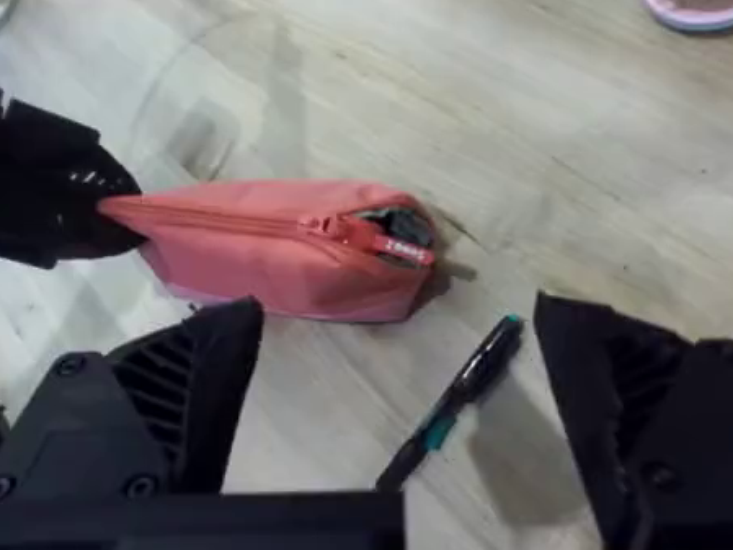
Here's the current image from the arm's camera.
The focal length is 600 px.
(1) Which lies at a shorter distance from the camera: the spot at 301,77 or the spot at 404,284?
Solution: The spot at 404,284
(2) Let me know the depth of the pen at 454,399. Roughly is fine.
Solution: 34cm
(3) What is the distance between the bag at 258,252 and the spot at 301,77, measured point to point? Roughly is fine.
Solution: 19cm
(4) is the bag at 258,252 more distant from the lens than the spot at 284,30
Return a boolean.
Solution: False
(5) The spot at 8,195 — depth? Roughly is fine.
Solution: 35cm
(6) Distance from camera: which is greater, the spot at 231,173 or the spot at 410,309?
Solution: The spot at 231,173
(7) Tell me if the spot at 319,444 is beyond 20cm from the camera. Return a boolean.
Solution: True
